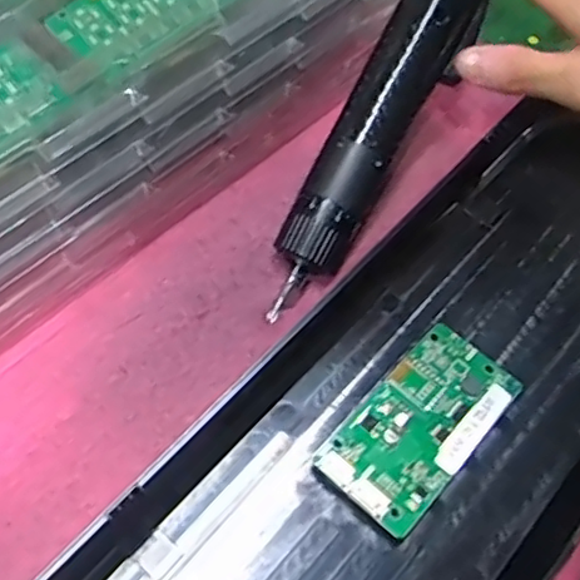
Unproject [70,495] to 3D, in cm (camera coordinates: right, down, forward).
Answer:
(-9.3, 8.7, 31.7)

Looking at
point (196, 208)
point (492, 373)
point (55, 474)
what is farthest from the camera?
point (196, 208)

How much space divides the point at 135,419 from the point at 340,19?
0.24 m

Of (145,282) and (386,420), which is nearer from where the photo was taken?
(386,420)

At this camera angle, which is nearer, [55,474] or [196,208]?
[55,474]

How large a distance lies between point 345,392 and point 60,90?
0.18 meters

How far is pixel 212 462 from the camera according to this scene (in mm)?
329

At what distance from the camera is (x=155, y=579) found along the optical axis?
302 millimetres

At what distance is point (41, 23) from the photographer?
342 millimetres

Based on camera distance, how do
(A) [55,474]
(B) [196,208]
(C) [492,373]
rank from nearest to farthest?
1. (A) [55,474]
2. (C) [492,373]
3. (B) [196,208]

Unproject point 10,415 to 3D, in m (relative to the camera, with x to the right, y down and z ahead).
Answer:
(-0.125, 0.055, 0.331)

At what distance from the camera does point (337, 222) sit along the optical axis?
1.193ft

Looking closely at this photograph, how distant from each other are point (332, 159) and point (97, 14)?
0.13 m

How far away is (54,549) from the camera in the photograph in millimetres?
307

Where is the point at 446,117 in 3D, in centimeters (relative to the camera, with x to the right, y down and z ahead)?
(9.1, -10.2, 44.3)

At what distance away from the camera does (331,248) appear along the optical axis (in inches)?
14.35

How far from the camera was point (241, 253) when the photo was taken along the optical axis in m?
0.39

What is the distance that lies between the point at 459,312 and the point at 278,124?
0.14m

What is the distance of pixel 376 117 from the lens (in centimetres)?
36.6

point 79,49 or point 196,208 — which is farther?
point 196,208

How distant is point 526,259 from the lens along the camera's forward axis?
1.279 feet

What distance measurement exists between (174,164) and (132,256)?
51mm
